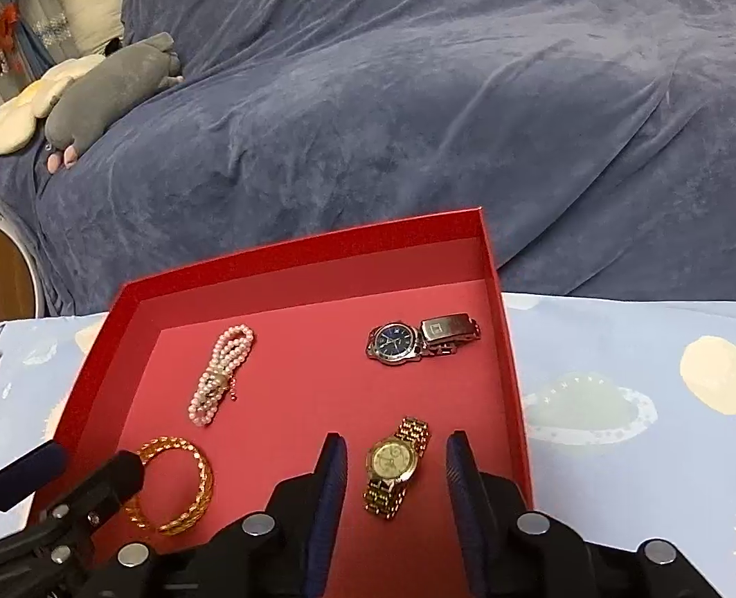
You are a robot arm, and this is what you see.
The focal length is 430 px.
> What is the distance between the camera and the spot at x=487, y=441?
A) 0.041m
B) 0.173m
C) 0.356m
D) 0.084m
B
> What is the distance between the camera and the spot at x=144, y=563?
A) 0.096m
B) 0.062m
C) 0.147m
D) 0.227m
B
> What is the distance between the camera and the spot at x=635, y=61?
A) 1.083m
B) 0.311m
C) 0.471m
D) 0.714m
C
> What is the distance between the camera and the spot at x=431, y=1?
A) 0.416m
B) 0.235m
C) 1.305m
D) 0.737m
D
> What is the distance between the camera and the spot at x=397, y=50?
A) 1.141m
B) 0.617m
B
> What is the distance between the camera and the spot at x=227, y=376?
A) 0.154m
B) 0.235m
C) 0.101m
B
